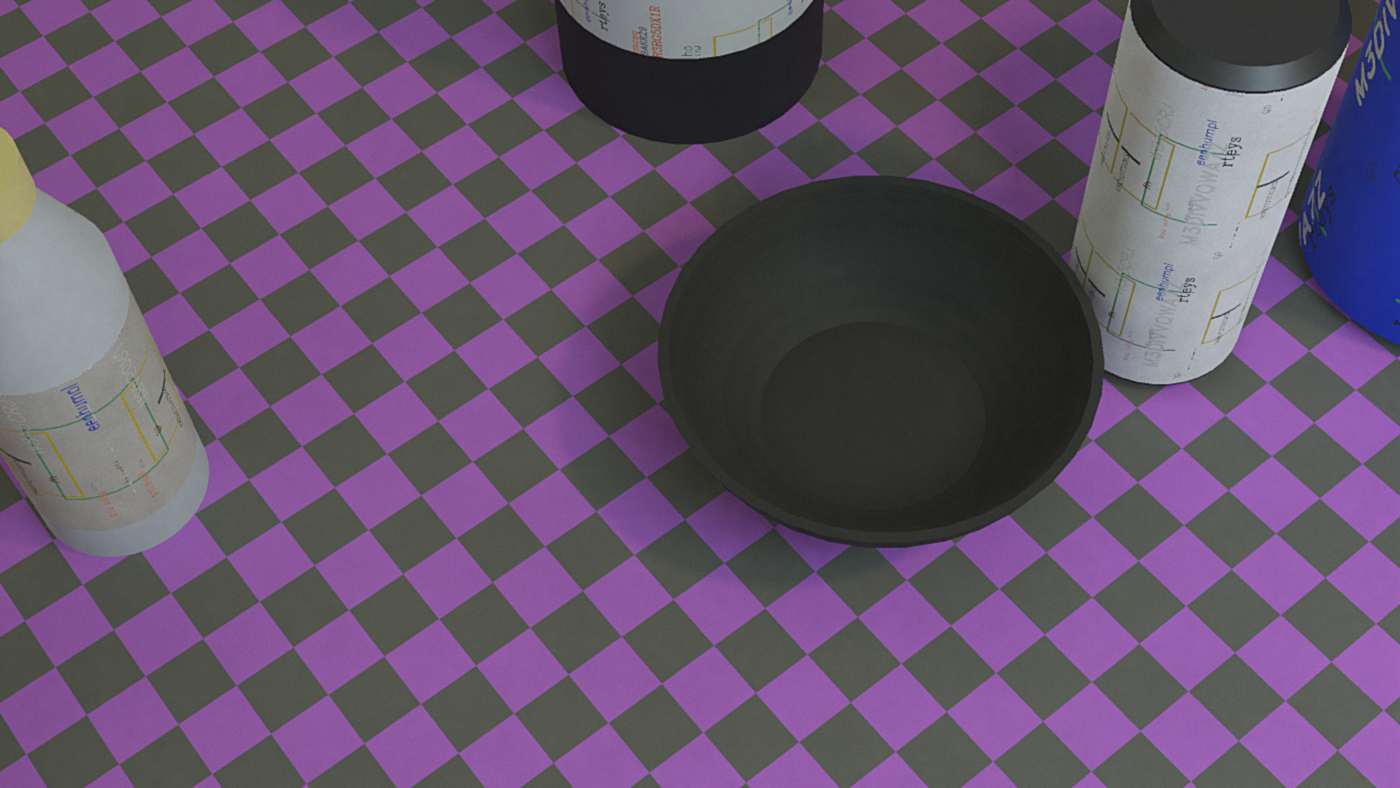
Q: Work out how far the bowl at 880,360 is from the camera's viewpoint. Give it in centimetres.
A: 55.5 centimeters
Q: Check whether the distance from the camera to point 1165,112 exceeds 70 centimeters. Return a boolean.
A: false
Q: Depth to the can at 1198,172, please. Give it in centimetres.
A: 46.9 centimeters
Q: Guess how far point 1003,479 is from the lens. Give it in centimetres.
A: 52.0 centimeters
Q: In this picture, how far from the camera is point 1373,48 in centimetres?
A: 50.6 centimeters
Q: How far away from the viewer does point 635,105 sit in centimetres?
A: 59.8 centimeters
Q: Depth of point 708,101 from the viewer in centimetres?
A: 59.2 centimeters
